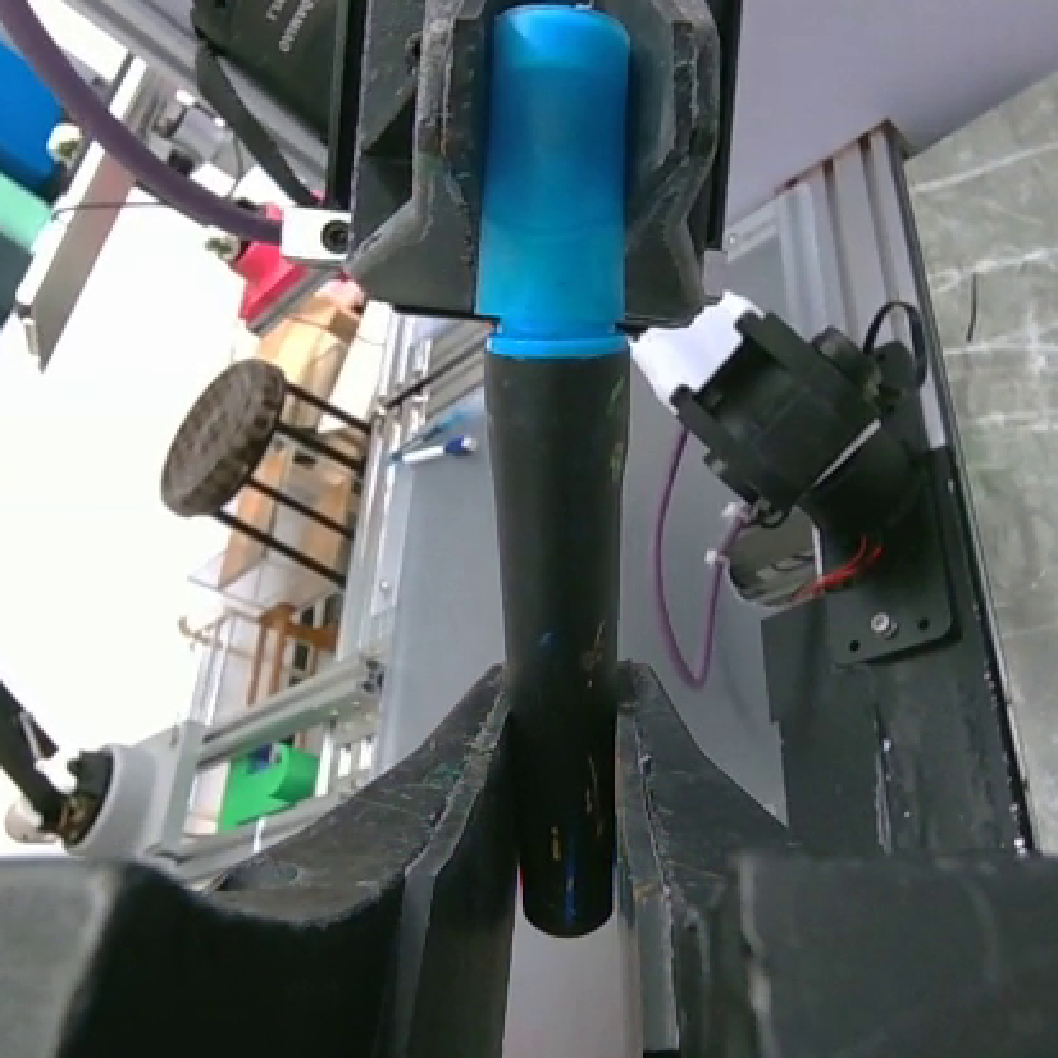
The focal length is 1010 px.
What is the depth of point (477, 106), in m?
0.101
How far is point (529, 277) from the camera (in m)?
0.103
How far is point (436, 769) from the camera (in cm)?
9.8
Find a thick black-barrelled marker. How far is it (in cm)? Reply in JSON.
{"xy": [562, 60], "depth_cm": 9.9}
